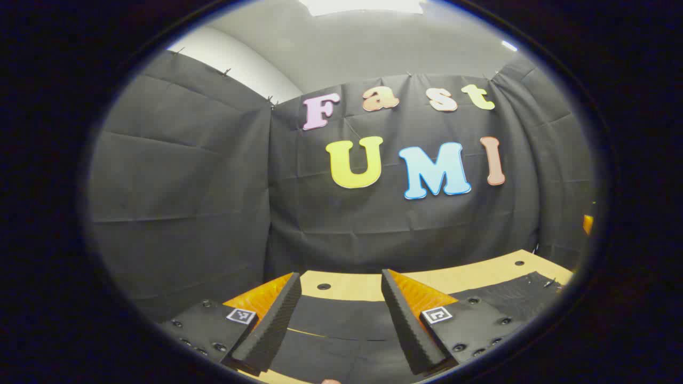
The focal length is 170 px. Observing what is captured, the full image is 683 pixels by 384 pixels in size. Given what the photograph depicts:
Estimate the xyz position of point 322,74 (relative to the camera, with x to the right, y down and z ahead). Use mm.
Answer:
(-398, -2989, 2847)

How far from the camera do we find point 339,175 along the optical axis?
3.565ft

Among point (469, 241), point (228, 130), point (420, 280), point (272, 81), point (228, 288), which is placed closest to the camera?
point (420, 280)

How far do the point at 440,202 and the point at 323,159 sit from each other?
2.677 ft

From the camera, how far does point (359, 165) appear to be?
1.041m

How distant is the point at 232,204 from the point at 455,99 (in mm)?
1804

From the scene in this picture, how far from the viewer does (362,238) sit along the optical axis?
3.234 feet

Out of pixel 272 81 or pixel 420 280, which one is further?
pixel 272 81

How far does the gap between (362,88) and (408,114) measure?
50.6 centimetres

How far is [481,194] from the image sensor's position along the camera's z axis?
710 millimetres

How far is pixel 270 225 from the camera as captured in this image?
4.518 ft

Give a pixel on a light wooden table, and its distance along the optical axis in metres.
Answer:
[363, 285], 0.677 metres

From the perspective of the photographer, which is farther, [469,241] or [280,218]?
[280,218]

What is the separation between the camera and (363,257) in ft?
3.184

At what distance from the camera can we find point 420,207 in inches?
33.77

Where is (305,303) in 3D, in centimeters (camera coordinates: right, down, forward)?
(-13.3, 47.1, 52.2)

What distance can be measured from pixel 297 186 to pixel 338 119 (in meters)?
0.648

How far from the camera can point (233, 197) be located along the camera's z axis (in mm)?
1080
